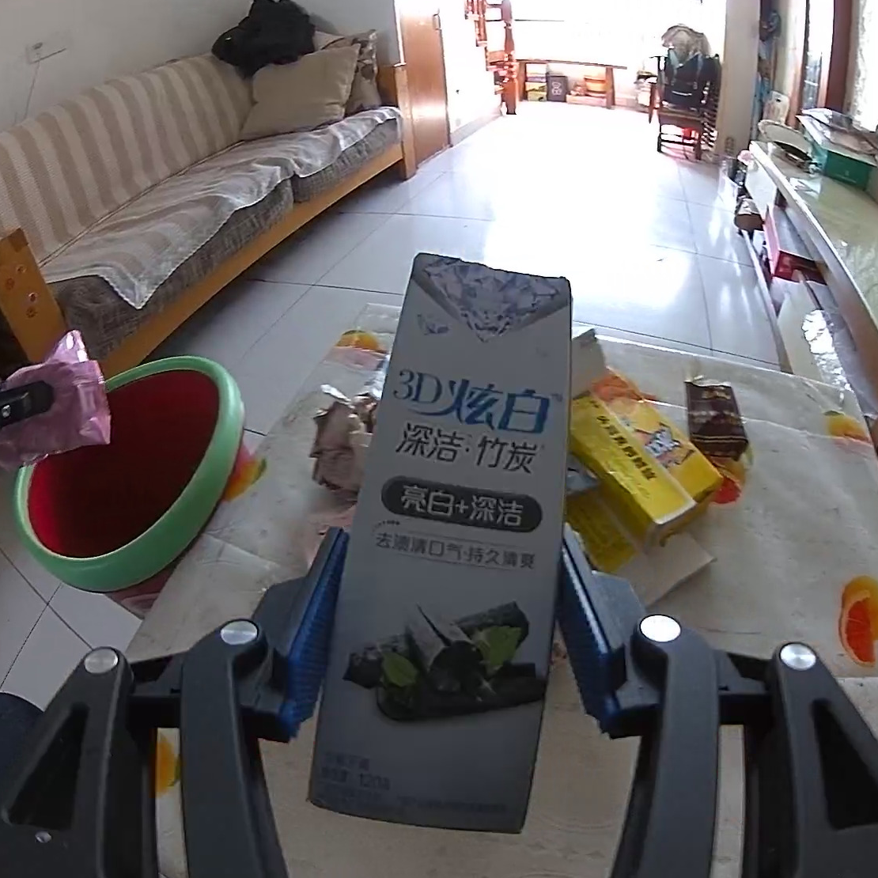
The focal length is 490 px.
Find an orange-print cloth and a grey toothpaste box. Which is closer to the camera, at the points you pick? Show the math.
Orange-print cloth: pixel (801, 552), depth ≈ 27.0 cm
Grey toothpaste box: pixel (461, 512), depth ≈ 10.3 cm
Depths: 10.3 < 27.0
Answer: grey toothpaste box
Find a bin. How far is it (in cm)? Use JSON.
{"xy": [137, 465], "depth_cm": 46.8}
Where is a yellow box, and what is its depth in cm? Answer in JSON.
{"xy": [635, 465], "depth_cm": 28.4}
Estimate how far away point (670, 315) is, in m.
1.252
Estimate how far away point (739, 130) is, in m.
2.204
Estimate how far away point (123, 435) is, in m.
0.444
